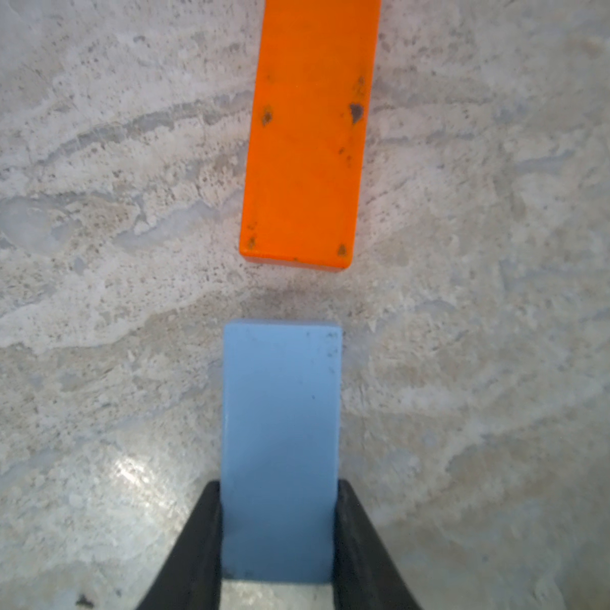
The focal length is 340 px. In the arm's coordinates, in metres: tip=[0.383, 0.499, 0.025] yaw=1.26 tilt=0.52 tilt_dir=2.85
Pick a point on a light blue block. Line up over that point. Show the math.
Light blue block: pixel (283, 402)
Where the gripper would land: (283, 499)
Error right in the picture ≈ 0.001 m
Error up in the picture ≈ 0.028 m
Picture right, in the arm's axes = (cos(yaw), sin(yaw)) = (cos(1.26), sin(1.26)) = (0.306, 0.952)
Picture up, in the arm's axes = (-sin(yaw), cos(yaw)) = (-0.952, 0.306)
Move = error right × picture right + error up × picture up = 0.001 × (0.306, 0.952) + 0.028 × (-0.952, 0.306) = (-0.026, 0.010) m
New position = tip + move = (0.383, 0.499) + (-0.026, 0.010) = (0.357, 0.509) m
Length of the move = √((-0.026)² + 0.010²) = 0.028 m
Lined up already (within 0.02 m)? 0.028 ≥ 0.02, so no
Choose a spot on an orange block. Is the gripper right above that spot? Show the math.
Orange block: pixel (306, 148)
Where the gripper would land: (283, 499)
Error right in the picture ≈ 0.005 m
Error up in the picture ≈ 0.087 m
Picture right, in the arm's axes = (cos(yaw), sin(yaw)) = (cos(1.26), sin(1.26)) = (0.306, 0.952)
Picture up, in the arm's axes = (-sin(yaw), cos(yaw)) = (-0.952, 0.306)
Move = error right × picture right + error up × picture up = 0.005 × (0.306, 0.952) + 0.087 × (-0.952, 0.306) = (-0.081, 0.031) m
New position = tip + move = (0.383, 0.499) + (-0.081, 0.031) = (0.302, 0.530) m
Length of the move = √((-0.081)² + 0.031²) = 0.087 m
Lined up (within 0.02 m)? 0.087 ≥ 0.02, so no
